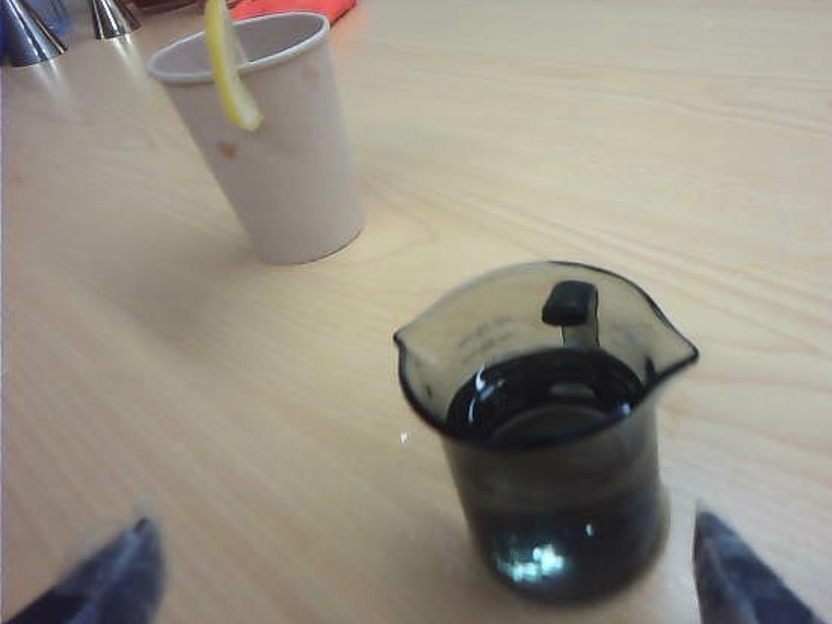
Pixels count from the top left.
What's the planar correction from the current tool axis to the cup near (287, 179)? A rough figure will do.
8 cm to the left, 4 cm down

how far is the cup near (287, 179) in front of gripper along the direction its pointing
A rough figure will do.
About 20 cm

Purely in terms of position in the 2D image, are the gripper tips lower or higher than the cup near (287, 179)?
Lower

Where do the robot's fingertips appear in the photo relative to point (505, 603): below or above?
Above

